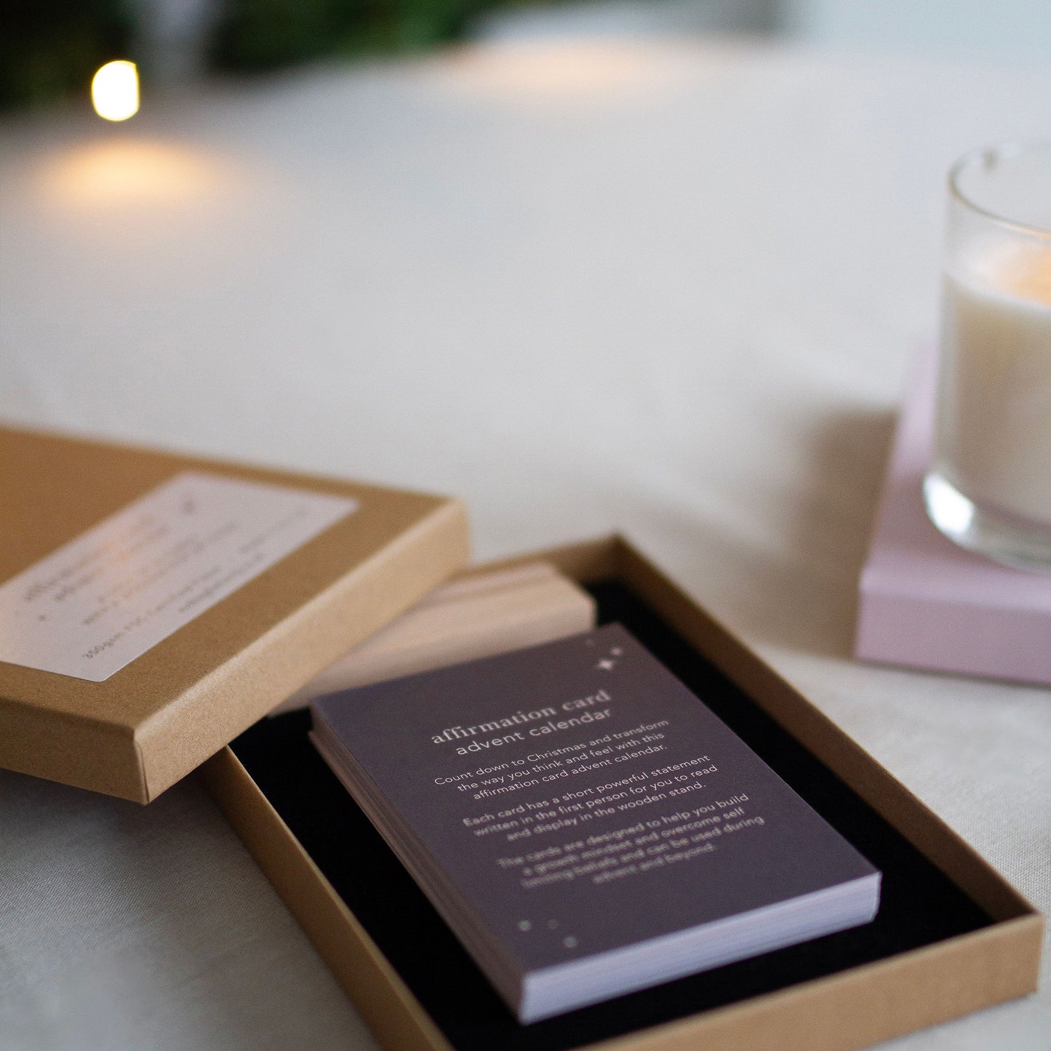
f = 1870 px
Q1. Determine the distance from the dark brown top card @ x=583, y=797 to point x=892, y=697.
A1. 9.1 cm

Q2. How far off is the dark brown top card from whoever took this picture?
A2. 36.6 cm

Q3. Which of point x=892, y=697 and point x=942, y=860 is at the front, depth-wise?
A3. point x=942, y=860

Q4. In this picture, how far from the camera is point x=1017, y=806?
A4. 39.2 cm

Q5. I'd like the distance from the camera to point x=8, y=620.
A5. 39.6 cm

